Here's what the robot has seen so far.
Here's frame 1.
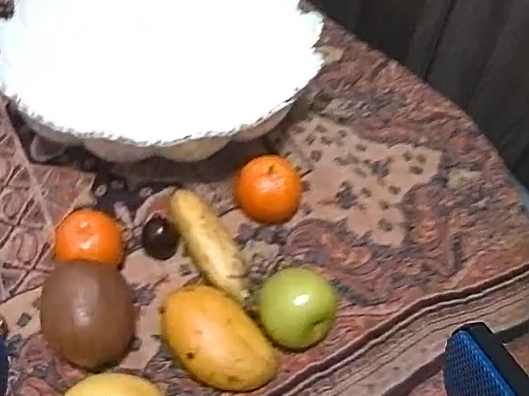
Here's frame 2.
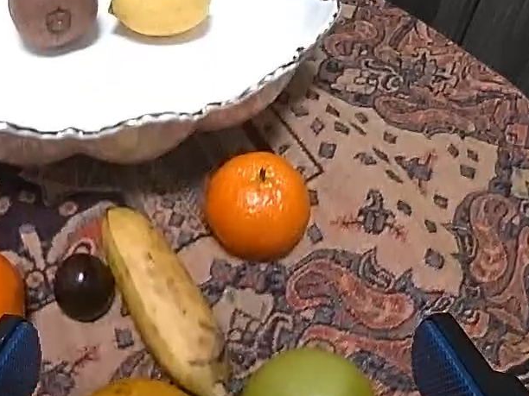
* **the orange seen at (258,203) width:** 0.05 meters.
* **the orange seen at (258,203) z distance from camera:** 0.23 meters.
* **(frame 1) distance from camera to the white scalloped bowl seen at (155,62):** 0.49 meters.
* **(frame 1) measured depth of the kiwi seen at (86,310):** 0.29 meters.
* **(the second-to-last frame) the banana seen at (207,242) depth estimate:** 0.35 meters.
